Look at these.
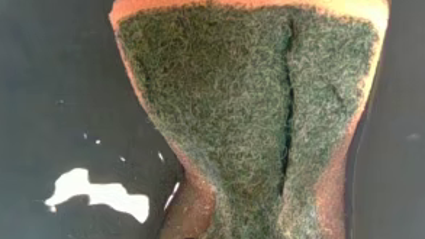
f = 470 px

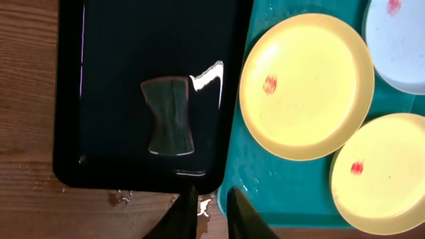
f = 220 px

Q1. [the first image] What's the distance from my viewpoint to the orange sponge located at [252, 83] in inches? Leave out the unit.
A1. 3.4

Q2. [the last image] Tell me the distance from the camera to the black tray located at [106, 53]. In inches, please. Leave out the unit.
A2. 9.7

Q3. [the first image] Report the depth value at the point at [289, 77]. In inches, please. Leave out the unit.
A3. 3.3

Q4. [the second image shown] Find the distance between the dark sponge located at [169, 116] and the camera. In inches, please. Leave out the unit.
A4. 9.8

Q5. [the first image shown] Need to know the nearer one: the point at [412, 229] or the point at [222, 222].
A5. point at [222, 222]

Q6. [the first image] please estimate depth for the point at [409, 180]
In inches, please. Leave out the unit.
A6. 4.6

